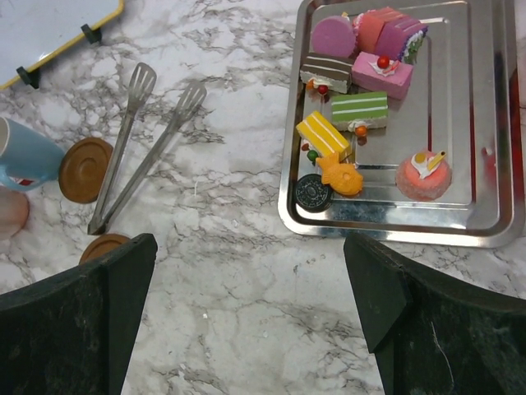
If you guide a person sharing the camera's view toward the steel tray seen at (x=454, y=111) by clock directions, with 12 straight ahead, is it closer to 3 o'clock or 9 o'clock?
3 o'clock
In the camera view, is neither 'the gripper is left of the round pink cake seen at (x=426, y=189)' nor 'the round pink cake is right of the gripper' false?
yes
